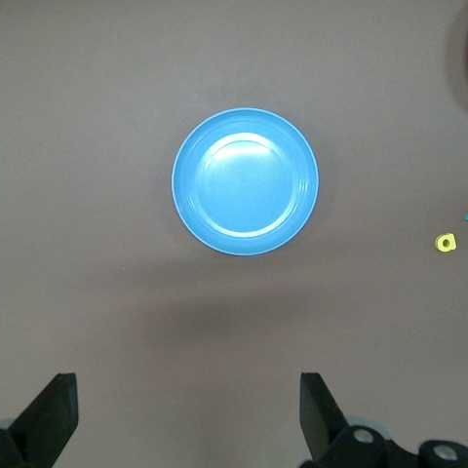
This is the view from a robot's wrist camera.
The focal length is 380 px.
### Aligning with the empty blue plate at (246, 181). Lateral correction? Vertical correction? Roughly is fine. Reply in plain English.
To face the empty blue plate head-on, the hand should translate 6 centimetres right and 11 centimetres up.

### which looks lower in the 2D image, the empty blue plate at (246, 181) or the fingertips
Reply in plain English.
In the 2D image, the fingertips appear lower than the empty blue plate at (246, 181).

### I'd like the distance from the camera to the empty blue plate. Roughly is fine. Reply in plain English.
The empty blue plate has a depth from the camera of 53 centimetres.

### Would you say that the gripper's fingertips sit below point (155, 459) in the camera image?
No.

